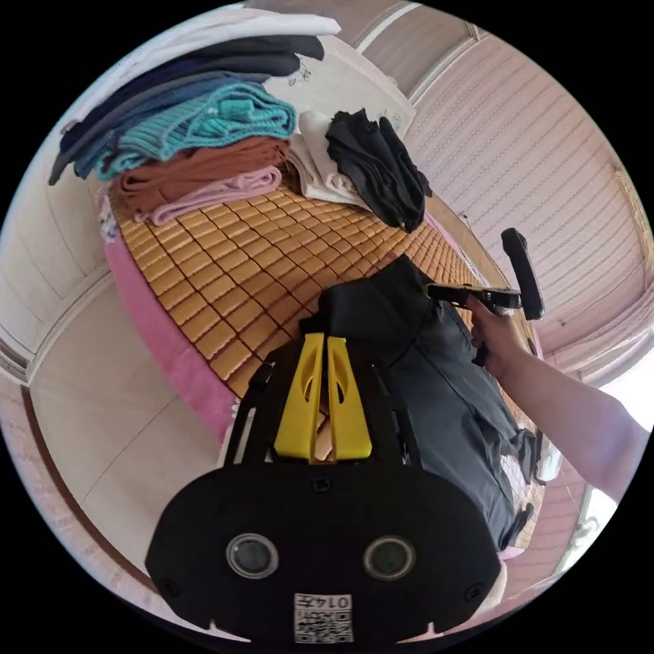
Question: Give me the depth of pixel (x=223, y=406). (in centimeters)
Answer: 17.2 cm

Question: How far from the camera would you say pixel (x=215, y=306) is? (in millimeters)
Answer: 192 mm

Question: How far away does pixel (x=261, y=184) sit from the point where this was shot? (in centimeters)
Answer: 28.5 cm

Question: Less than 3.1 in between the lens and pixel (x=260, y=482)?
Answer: yes

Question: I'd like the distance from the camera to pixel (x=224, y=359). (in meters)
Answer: 0.178 m

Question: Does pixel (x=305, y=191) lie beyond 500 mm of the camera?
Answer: no

